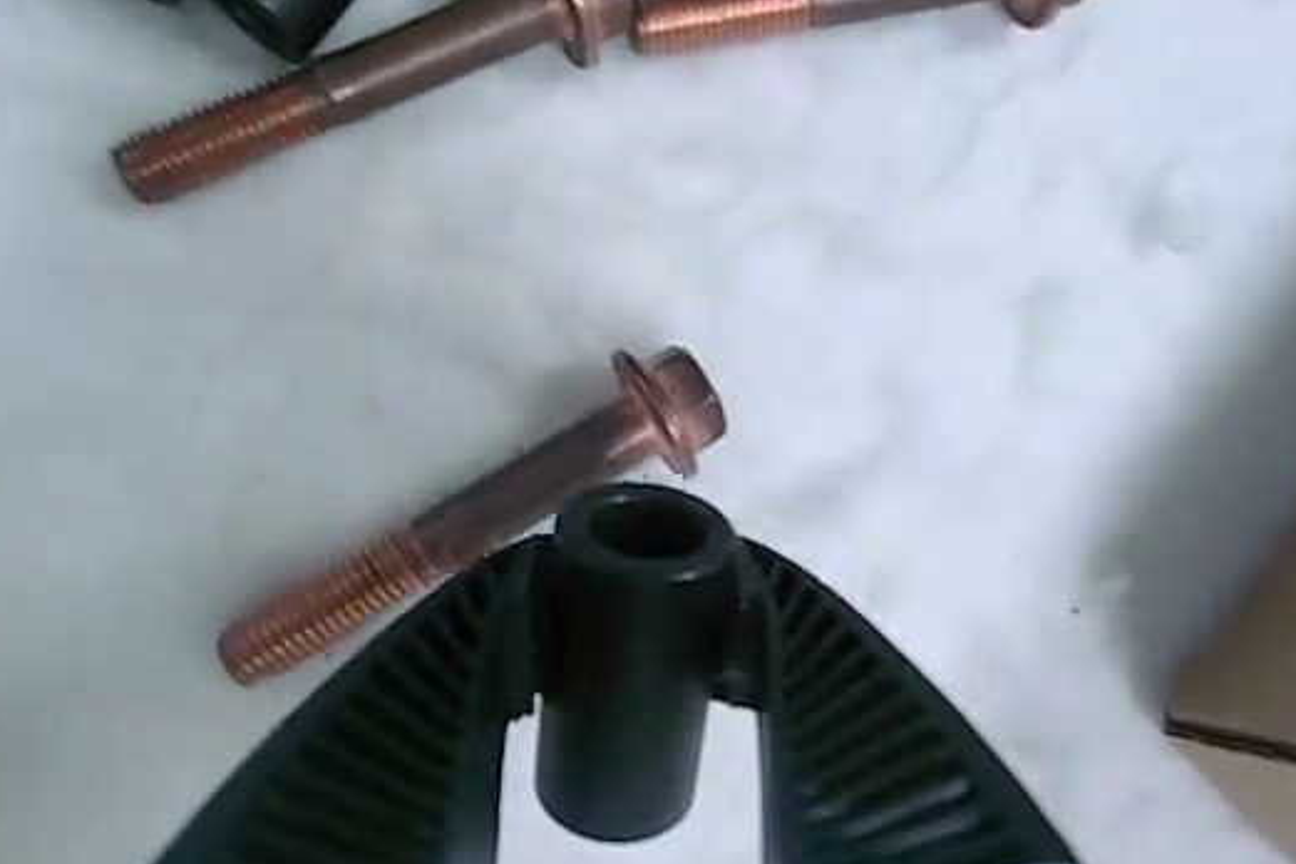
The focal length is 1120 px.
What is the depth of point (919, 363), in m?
0.175
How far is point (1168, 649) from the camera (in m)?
0.175
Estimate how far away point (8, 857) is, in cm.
14.1
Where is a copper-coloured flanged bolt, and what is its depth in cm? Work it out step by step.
Position in the image: (664, 415)
Edges: (269, 600), (711, 385)
Apparent span = √((711 - 269)² + (600 - 385)²) = 492 px
Actual span ≈ 6.5 cm
Depth = focal length × actual span / apparent span = 1120 × 6.5 / 492 = 14.8 cm
